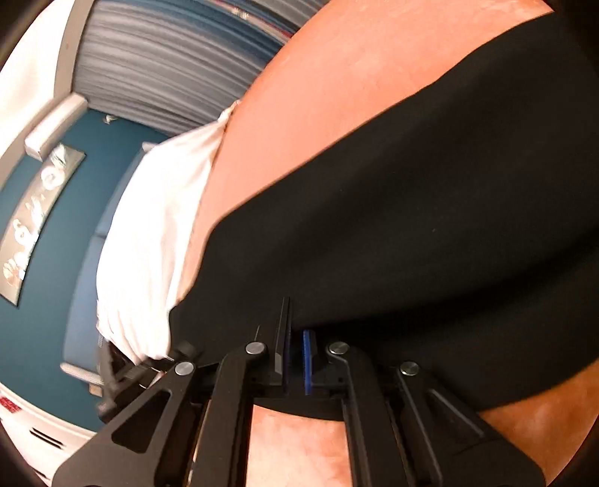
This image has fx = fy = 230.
[INFO] 3D distance between the spot at (179, 254) and the spot at (272, 124): 557 mm
[INFO] distance from camera to the spot at (327, 99): 239 mm
[INFO] nearer of the spot at (212, 61) and the spot at (272, 124): The spot at (272, 124)
[INFO] direct distance the spot at (212, 61)–the spot at (211, 187): 1519 mm
[INFO] depth to the spot at (283, 171): 262 mm
